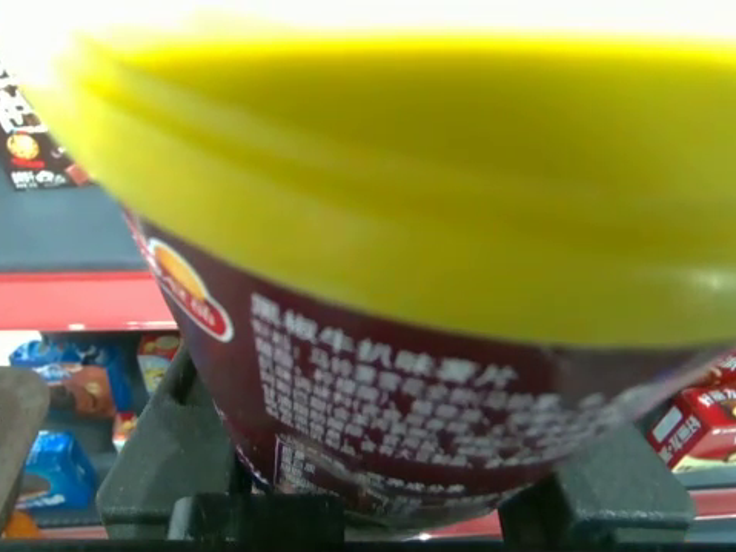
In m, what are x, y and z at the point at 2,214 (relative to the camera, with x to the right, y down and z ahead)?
(-0.262, -0.044, 0.348)

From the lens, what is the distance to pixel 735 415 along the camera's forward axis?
0.684 metres

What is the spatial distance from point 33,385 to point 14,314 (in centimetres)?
4.9

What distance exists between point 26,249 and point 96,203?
63 mm

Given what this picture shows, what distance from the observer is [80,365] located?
1.922 feet

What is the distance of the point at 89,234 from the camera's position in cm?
34.4

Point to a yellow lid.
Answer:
(444,168)

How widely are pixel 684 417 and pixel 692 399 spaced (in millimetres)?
27

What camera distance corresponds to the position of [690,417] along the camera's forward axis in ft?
2.259

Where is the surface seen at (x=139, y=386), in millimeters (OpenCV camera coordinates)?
(-308, 150, 668)

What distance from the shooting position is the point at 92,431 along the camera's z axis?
62.6 centimetres

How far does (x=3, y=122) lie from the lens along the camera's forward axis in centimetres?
33.6

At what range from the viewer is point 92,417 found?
0.633 m

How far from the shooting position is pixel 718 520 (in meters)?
0.722
